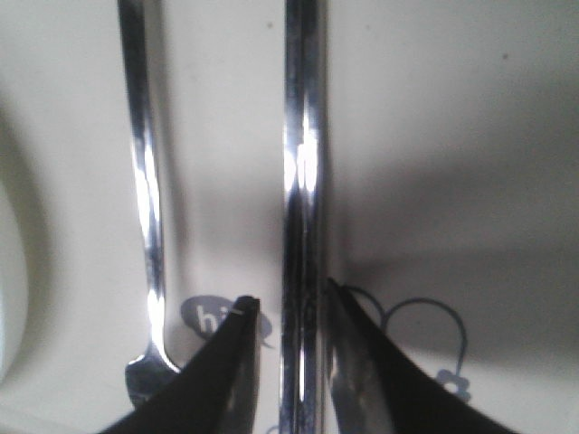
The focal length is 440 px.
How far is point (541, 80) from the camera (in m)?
0.10
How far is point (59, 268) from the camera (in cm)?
15.8
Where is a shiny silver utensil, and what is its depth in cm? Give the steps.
Location: (304, 128)
Edges: (284, 216), (320, 217)
Size in the image = sqrt((320 - 284)^2 + (217 - 216)^2) = 36 px
Actual size ≈ 1.0 cm
Distance from the camera = focal length * actual size / size in the image = 440 * 1.0 / 36 = 12.2 cm
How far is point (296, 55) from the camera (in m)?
0.11
